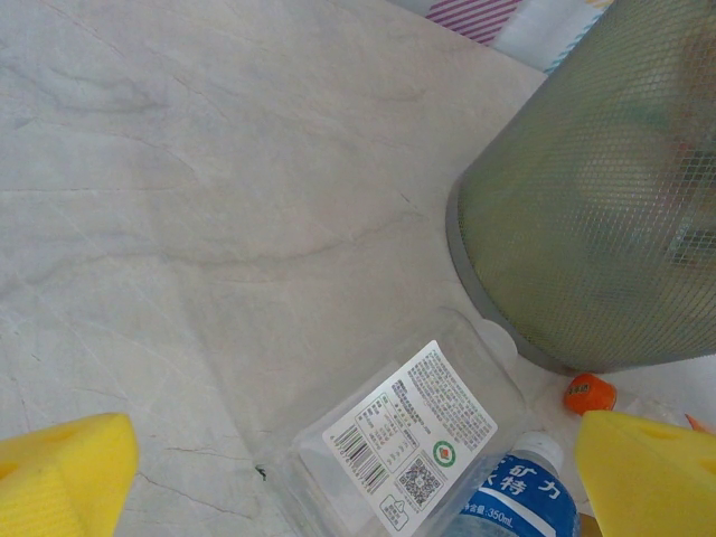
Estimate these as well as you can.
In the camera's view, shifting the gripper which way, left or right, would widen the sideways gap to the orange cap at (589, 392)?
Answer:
left
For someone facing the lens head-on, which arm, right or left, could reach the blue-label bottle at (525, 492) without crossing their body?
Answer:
left
